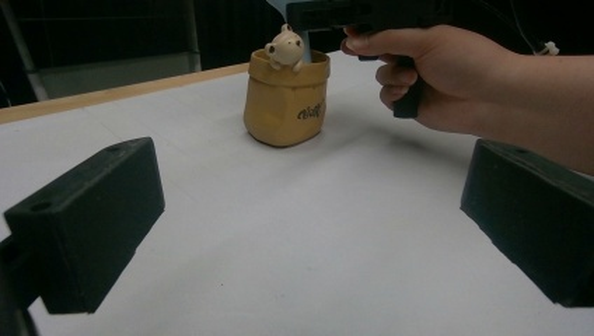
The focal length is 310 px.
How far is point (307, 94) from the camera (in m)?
0.275
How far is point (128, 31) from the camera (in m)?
1.495
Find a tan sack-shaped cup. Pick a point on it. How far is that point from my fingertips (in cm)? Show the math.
Where the fingertips would meet: at (310, 155), depth ≈ 10.8 cm
Tan sack-shaped cup: at (285, 101), depth ≈ 26.8 cm
Ahead = object depth - fingertip depth = 26.8 - 10.8 = 16.0 cm
Right of the fingertips ≈ -1.6 cm
Down from the fingertips ≈ -5.4 cm
Distance = √(ahead² + right² + down²) = √(16.0² + (-1.6)² + (-5.4)²) = 17.0 cm
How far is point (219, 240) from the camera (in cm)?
19.1
